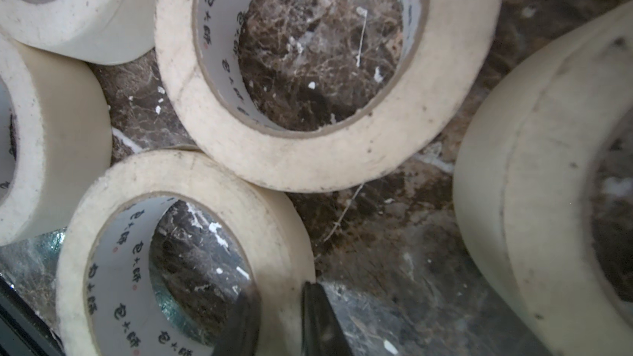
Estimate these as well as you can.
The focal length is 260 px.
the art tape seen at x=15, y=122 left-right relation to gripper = left
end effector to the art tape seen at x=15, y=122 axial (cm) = 6
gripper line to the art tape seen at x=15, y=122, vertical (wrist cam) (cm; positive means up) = 4
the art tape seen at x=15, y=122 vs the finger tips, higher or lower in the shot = higher
